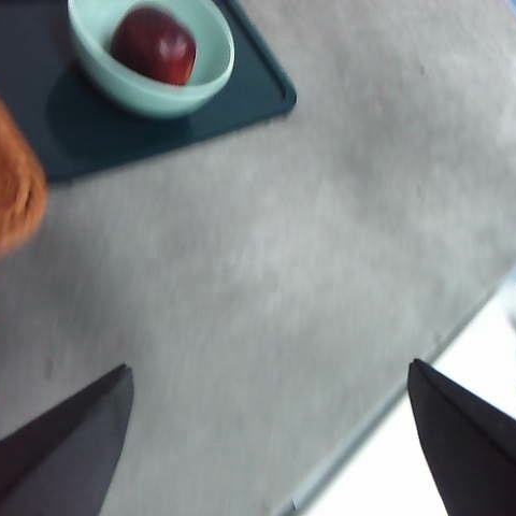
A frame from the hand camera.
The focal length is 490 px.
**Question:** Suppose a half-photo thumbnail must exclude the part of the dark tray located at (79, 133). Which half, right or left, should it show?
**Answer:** right

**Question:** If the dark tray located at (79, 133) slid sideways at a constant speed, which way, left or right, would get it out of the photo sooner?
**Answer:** left

